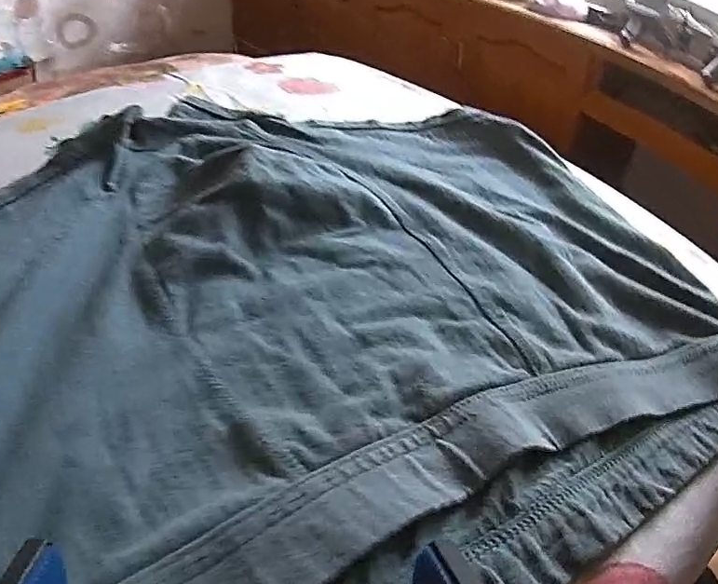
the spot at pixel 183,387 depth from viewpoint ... 169 mm
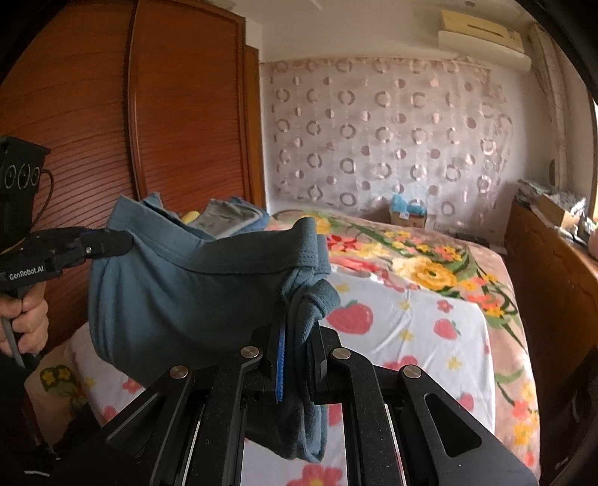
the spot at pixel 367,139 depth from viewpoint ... 1746 mm
